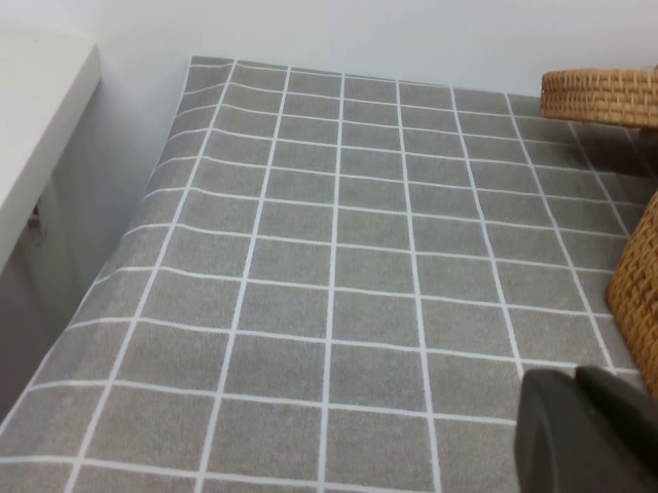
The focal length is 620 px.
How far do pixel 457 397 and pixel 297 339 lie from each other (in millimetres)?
94

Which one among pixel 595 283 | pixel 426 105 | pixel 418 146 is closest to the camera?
pixel 595 283

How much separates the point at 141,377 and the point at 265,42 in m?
0.420

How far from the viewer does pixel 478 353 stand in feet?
1.191

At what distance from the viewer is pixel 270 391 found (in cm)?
32.6

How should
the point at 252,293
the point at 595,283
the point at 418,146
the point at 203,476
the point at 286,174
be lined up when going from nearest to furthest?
the point at 203,476
the point at 252,293
the point at 595,283
the point at 286,174
the point at 418,146

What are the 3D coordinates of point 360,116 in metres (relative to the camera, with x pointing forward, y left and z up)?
(0.589, -0.033, 0.131)

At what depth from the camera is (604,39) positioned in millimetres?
628

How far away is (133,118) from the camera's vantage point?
69.0cm

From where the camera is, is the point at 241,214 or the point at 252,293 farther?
the point at 241,214

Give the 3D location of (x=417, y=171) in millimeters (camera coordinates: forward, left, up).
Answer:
(520, -78, 70)

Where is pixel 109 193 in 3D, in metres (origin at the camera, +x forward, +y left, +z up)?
(0.754, 0.260, 0.074)

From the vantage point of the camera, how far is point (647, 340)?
0.366m

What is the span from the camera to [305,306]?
37.8cm

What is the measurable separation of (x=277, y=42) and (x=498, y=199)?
0.289 metres

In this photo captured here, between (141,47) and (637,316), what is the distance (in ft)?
1.712

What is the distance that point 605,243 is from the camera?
0.465 meters

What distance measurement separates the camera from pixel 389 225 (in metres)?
0.455

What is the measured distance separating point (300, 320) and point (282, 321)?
1.1cm

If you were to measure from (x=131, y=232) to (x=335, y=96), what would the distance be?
0.286 meters

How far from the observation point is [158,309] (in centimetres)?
36.4

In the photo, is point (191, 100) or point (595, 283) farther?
point (191, 100)
